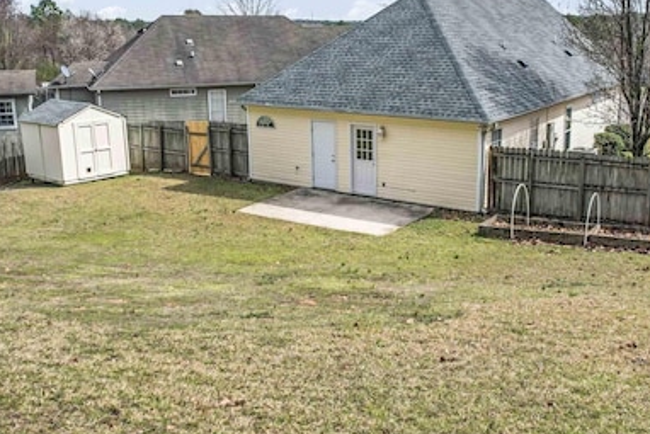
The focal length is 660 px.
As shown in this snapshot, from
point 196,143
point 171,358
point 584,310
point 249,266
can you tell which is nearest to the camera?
point 171,358

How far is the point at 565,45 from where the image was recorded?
2793 centimetres

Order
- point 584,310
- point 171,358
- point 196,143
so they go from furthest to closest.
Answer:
1. point 196,143
2. point 584,310
3. point 171,358

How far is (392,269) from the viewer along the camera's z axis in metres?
12.3

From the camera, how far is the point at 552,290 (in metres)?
10.5

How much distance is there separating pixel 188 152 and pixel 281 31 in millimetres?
16111

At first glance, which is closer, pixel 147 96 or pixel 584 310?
pixel 584 310

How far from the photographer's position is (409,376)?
665cm

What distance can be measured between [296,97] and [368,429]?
610 inches

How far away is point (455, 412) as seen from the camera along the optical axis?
5880 millimetres

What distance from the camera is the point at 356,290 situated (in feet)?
34.6

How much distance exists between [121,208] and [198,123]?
17.8 feet

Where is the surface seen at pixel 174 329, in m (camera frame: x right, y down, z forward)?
(-1.79, 1.34, 8.14)

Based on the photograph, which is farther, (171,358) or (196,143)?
(196,143)

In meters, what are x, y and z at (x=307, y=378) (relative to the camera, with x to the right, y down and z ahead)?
(-0.16, 1.59, 6.61)

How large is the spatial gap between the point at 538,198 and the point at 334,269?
6.74 m

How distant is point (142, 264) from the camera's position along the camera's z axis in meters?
12.9

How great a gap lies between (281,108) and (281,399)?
15.0m

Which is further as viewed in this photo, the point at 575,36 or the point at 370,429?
the point at 575,36

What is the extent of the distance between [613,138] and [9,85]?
2790cm

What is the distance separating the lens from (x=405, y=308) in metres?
9.29

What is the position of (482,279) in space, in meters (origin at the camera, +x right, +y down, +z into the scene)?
(2.81, 1.11, 11.55)

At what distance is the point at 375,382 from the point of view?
257 inches
